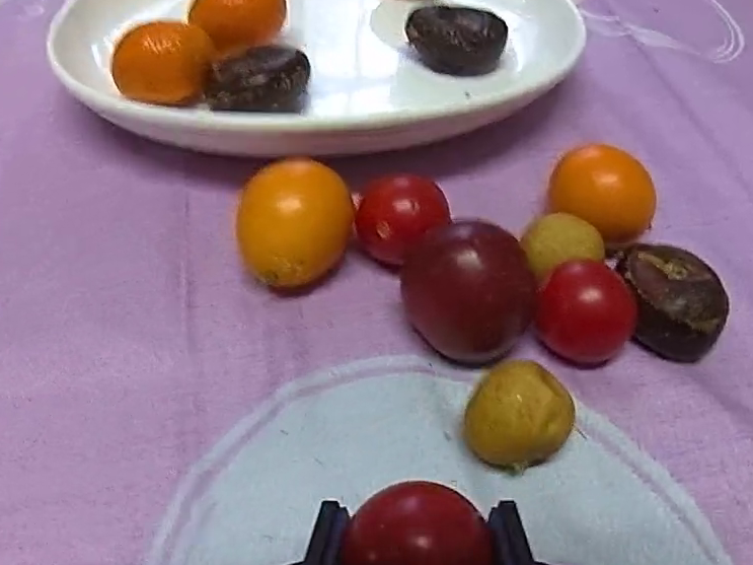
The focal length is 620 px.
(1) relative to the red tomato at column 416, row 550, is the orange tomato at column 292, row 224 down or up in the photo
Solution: Up.
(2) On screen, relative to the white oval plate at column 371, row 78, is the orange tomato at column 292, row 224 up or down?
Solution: Down.
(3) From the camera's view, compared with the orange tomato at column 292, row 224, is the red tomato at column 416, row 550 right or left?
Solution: Right.
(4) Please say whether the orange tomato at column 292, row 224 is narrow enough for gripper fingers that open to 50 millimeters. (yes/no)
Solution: Yes.
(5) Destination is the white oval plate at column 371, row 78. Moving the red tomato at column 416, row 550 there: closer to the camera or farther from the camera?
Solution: Farther.
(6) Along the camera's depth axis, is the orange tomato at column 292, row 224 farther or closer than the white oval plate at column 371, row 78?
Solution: Closer.
